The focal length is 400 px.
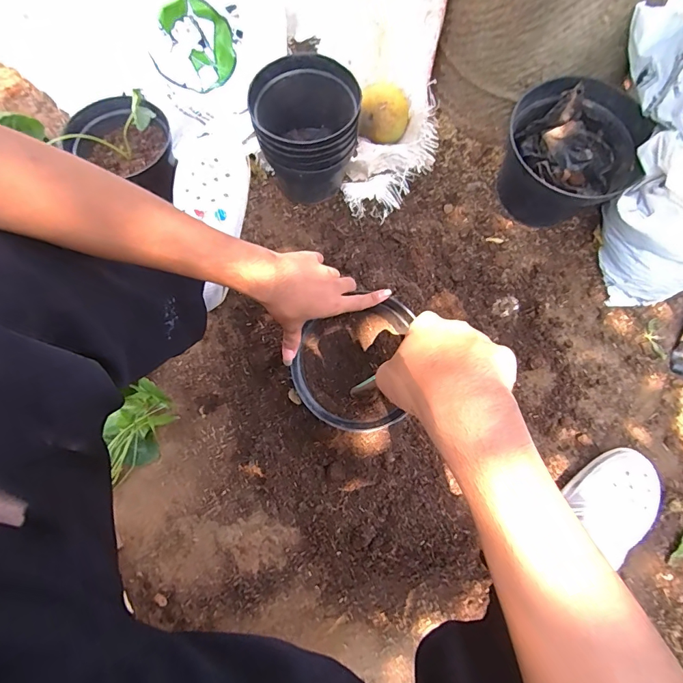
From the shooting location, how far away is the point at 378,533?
1.952 ft

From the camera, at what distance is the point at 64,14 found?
3.223 ft

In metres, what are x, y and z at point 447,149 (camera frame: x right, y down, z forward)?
(0.220, -0.398, 0.830)

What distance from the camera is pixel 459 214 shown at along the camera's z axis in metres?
0.80

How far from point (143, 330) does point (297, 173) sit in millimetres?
402

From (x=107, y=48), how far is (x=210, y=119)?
47.7cm

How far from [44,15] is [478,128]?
3.503 ft

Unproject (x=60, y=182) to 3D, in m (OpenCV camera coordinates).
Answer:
(-0.181, -0.103, 0.258)

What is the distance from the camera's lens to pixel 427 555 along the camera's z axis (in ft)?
1.92

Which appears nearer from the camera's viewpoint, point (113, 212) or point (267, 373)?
point (113, 212)

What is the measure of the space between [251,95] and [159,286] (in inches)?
15.98

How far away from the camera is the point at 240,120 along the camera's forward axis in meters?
0.83

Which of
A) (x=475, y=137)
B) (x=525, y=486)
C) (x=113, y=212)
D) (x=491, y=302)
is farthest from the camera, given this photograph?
(x=475, y=137)

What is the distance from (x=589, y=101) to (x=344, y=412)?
689mm

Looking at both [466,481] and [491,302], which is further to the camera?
[491,302]

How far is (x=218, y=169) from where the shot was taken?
22.94 inches

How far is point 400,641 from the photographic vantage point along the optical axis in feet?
1.84

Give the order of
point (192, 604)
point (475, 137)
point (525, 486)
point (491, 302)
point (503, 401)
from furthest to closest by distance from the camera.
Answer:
point (475, 137), point (491, 302), point (192, 604), point (503, 401), point (525, 486)

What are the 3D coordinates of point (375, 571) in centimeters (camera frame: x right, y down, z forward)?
(4.9, 33.2, 57.8)

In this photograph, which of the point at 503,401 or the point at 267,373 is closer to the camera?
the point at 503,401

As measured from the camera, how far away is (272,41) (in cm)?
84.9

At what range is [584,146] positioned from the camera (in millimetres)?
724

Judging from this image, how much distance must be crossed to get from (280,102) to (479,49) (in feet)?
1.23
